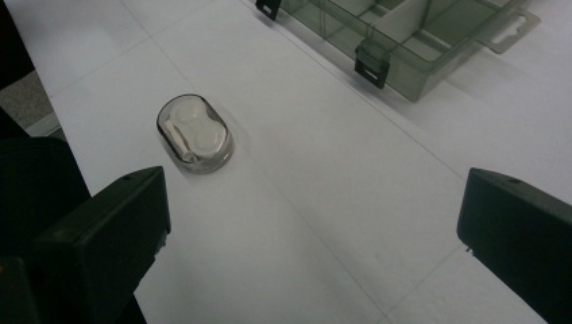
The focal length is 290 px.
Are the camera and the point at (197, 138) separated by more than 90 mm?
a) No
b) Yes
b)
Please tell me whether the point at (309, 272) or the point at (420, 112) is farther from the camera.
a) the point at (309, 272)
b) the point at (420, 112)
b)
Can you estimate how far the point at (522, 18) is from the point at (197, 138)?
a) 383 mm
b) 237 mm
b)
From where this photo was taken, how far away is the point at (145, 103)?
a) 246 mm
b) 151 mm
a)
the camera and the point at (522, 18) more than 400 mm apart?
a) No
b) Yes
a)
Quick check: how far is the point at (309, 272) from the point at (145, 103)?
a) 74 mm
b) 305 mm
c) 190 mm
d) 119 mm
c)
